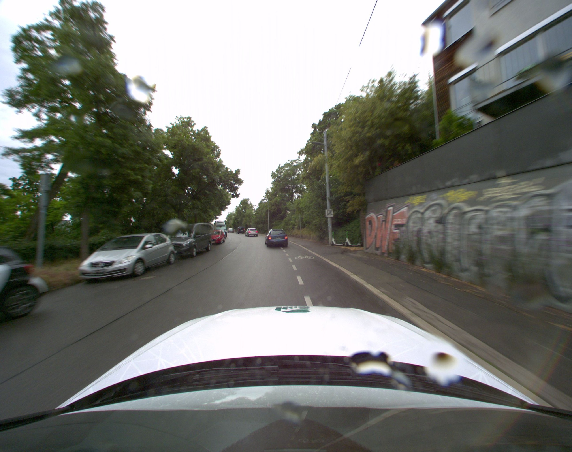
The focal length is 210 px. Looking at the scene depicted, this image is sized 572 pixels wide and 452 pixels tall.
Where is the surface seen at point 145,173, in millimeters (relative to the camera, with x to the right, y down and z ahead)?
(-6492, -2273, 9639)

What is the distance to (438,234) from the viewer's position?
6.13 metres

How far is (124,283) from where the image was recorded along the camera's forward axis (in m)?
6.81

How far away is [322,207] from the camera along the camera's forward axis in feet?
58.1

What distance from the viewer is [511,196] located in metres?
4.22

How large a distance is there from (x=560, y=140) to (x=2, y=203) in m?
19.5

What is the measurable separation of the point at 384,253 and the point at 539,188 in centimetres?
569

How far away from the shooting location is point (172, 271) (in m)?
8.31

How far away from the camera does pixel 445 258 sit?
582 centimetres

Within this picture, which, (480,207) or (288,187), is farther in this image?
(288,187)

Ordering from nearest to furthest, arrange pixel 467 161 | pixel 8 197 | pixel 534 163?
pixel 534 163, pixel 467 161, pixel 8 197

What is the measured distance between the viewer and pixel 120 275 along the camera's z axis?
7399mm

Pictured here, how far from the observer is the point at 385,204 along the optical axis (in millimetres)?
9426

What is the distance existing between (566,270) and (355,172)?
9.13 m

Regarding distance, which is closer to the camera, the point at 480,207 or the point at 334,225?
the point at 480,207

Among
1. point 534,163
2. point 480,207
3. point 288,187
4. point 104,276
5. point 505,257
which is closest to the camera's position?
point 534,163

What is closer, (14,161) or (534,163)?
(534,163)

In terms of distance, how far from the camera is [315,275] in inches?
266

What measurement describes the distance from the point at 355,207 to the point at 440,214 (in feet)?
18.6

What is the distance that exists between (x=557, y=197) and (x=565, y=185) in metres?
0.19

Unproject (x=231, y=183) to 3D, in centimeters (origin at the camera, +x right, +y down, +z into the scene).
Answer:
(-538, -376, 1967)

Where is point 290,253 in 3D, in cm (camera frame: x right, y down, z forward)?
(3, 166, 1253)

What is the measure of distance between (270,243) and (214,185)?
7.20 m
